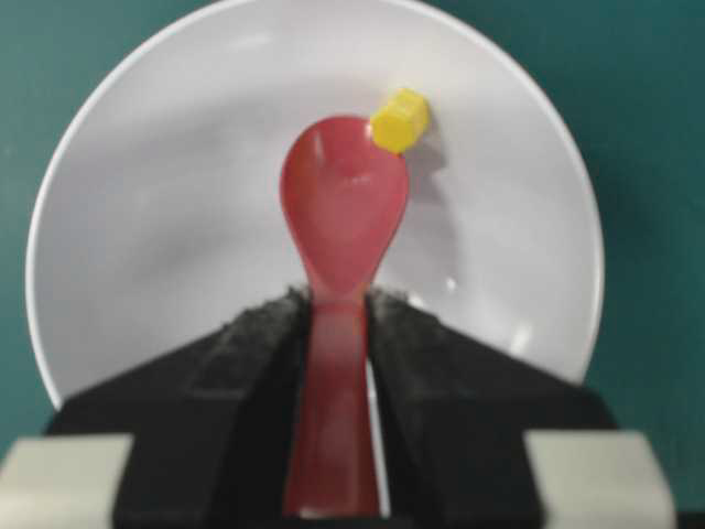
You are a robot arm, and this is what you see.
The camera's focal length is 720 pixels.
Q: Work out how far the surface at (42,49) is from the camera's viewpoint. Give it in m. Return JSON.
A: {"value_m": 0.273}
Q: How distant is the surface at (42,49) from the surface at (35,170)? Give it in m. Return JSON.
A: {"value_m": 0.047}
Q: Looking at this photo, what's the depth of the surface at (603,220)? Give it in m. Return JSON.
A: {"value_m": 0.248}
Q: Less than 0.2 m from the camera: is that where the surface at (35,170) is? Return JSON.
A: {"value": false}
